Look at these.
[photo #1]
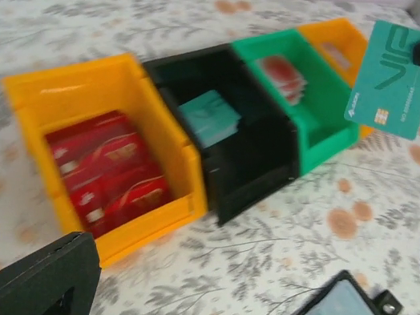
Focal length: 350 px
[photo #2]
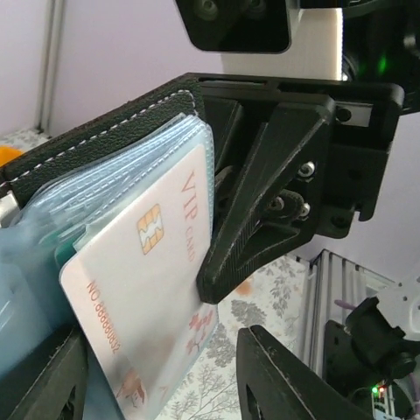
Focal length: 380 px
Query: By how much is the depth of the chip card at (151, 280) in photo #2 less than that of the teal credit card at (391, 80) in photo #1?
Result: 16.0 centimetres
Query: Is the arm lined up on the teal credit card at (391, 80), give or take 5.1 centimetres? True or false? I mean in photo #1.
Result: False
